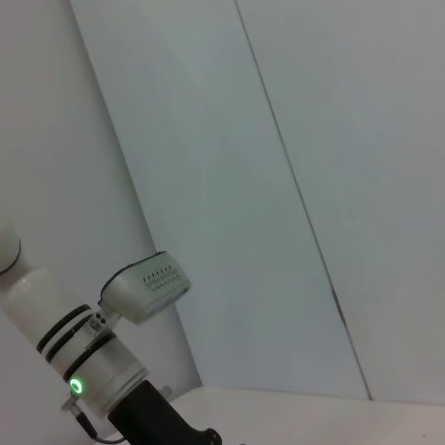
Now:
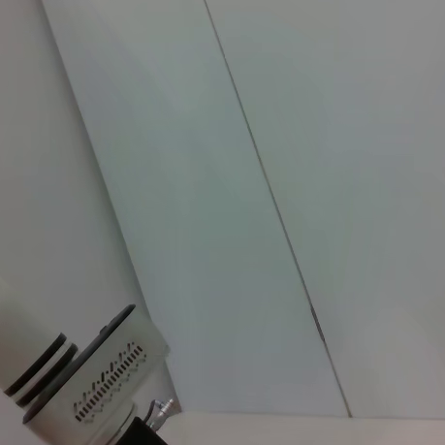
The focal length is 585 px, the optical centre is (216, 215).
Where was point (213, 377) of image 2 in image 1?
[233, 353]
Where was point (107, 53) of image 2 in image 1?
[125, 24]
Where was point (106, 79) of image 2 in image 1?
[124, 51]
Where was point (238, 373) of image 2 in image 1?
[258, 351]
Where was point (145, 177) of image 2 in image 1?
[165, 153]
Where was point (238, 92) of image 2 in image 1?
[259, 67]
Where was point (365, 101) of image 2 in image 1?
[393, 79]
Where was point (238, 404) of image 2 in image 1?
[257, 381]
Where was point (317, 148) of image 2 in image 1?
[341, 128]
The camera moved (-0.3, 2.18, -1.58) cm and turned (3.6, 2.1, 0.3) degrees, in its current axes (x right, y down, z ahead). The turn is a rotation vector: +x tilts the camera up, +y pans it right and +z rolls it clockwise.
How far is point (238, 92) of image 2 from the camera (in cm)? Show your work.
Match in image 1: (259, 67)
Lens distortion: small
Without the rotation = (259, 67) rotated by (-3.6, -2.1, -0.3) degrees = (236, 106)
Parallax in y = 106 − 92 = 14 px
Pixels from centre = 106 − 215 = -109 px
Depth = (focal length × move down − pixels from centre × move ahead) ÷ parallax = (585 × 2.18 − (-109) × (-1.58)) ÷ 14 = (1275.3 − 172.22) ÷ 14 = 1103.08 ÷ 14 = 78.8 cm
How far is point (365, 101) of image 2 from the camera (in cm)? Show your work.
Match in image 1: (393, 79)
Lens distortion: small
Without the rotation = (393, 79) rotated by (-3.6, -2.1, -0.3) degrees = (367, 118)
Parallax in y = 118 − 101 = 17 px
Pixels from centre = 118 − 215 = -97 px
Depth = (focal length × move down − pixels from centre × move ahead) ÷ parallax = (585 × 2.18 − (-97) × (-1.58)) ÷ 17 = (1275.3 − 153.26) ÷ 17 = 1122.04 ÷ 17 = 66.0 cm
